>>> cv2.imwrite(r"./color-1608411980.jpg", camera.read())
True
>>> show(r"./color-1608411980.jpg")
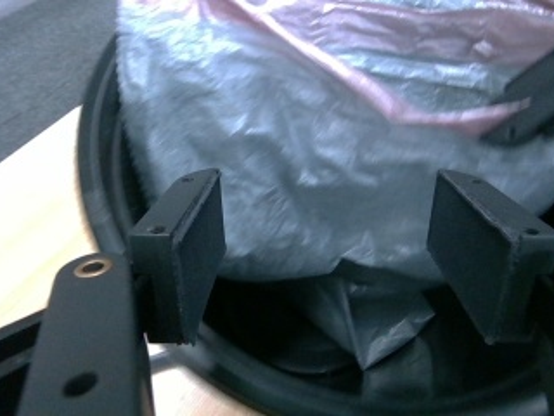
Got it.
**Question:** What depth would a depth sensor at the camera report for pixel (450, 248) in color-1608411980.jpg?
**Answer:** 0.10 metres

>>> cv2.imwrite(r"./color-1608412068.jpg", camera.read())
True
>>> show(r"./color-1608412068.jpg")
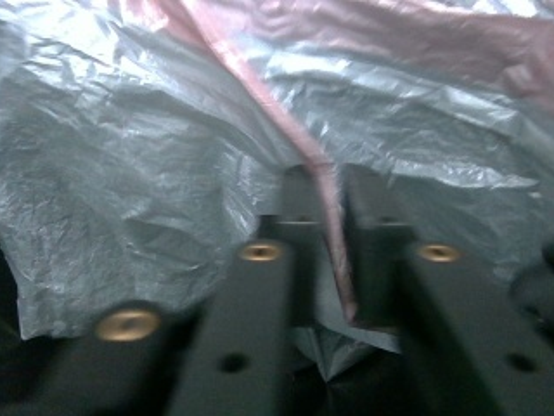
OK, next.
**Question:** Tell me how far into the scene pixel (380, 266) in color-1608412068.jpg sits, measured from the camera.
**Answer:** 0.08 metres

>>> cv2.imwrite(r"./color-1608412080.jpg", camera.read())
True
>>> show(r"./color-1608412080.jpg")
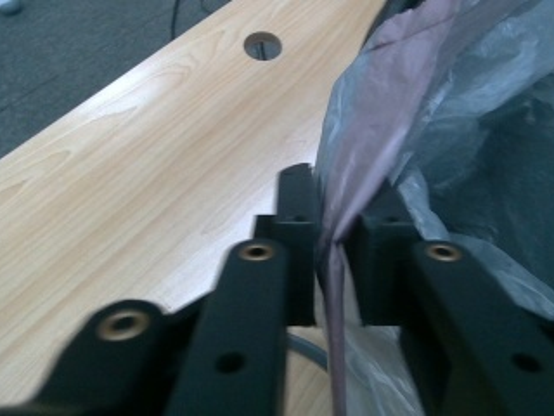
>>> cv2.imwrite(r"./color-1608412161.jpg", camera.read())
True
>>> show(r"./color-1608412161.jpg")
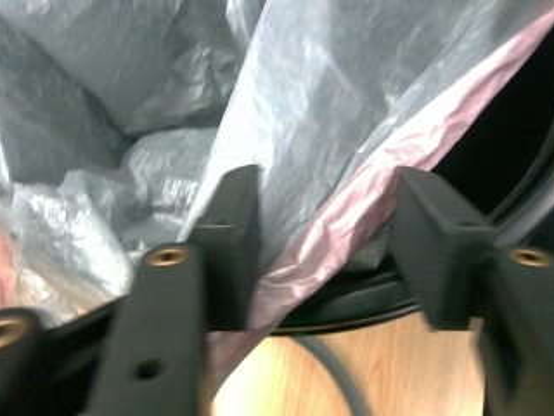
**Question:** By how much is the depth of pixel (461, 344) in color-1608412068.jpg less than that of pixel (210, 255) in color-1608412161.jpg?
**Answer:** 0.03 metres

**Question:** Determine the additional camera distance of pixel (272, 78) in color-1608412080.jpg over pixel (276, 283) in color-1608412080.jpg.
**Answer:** 0.40 metres

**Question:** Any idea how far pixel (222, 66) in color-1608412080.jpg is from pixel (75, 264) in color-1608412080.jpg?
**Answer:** 0.28 metres

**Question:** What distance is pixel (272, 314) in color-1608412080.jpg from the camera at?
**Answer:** 0.06 metres

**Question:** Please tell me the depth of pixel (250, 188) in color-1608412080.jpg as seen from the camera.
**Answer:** 0.41 metres

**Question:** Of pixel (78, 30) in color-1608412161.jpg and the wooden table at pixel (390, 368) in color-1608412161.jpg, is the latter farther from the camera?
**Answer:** yes

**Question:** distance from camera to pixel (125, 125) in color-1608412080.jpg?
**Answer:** 0.43 metres

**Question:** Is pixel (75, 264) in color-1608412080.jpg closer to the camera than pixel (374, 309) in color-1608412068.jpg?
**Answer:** no

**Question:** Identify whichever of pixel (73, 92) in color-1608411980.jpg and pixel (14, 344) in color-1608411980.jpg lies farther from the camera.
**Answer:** pixel (73, 92) in color-1608411980.jpg

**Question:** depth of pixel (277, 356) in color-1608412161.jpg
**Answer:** 0.35 metres

